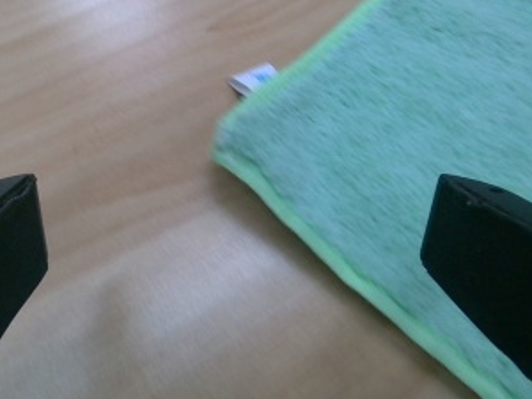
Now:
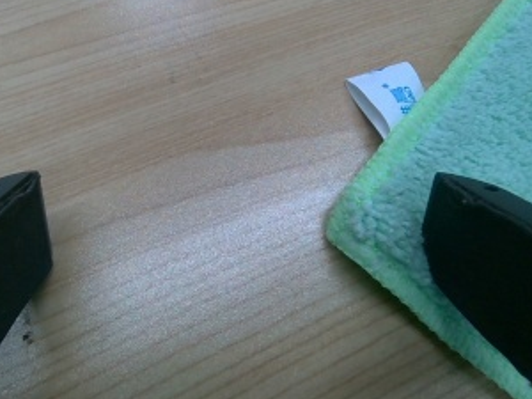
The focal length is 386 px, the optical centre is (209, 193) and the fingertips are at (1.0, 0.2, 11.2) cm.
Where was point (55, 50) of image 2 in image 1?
out of view
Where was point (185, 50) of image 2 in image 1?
[86, 126]
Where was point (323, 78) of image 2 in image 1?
[193, 135]
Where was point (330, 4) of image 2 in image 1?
[199, 75]
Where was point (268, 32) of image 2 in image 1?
[151, 103]
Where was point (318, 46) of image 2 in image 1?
[189, 111]
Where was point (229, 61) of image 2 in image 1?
[120, 130]
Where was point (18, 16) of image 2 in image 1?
out of view
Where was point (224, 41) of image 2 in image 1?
[116, 115]
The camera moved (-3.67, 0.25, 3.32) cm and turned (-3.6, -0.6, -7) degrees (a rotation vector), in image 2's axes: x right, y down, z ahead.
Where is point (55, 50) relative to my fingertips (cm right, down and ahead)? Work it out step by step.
In image 1: out of view, so can't triangulate
Depth ≈ 12.2 cm
Right of the camera = (x − centre x) × depth ÷ focal length = (55 − 209) × 12.2 ÷ 386 = -4.9 cm
Down from the camera = (y − centre y) × depth ÷ focal length = (50 − 193) × 12.2 ÷ 386 = -4.5 cm
From the fingertips = (right, down, depth) − fingertips = (-4.9, -4.5, 12.2) − (1.0, 0.2, 11.2) = (-5.9, -4.7, 1.0) cm
Between the fingers? no
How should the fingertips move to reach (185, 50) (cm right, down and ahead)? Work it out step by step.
In image 1: (86, 126)
Lens distortion: small
Without the rotation = (86, 126) rotated by (3.6, 0.6, 7) degrees = (99, 87)
Shift in x = 99 − 185 = -86 px
Pixels from centre = 99 − 209 = -110 px
Depth = (focal length × move right − pixels from centre × move ahead) ÷ shift = (386 × (-3.67) − (-110) × 3.32) ÷ (-86) = (-1416.62 − (-365.2)) ÷ (-86) = -1051.42 ÷ (-86) = 12.2 cm
Right of the camera = (x − centre x) × depth ÷ focal length = (185 − 209) × 12.2 ÷ 386 = -0.8 cm
Down from the camera = (y − centre y) × depth ÷ focal length = (50 − 193) × 12.2 ÷ 386 = -4.5 cm
From the fingertips = (right, down, depth) − fingertips = (-0.8, -4.5, 12.2) − (1.0, 0.2, 11.2) = (-1.8, -4.7, 1.0) cm
Between the fingers? no
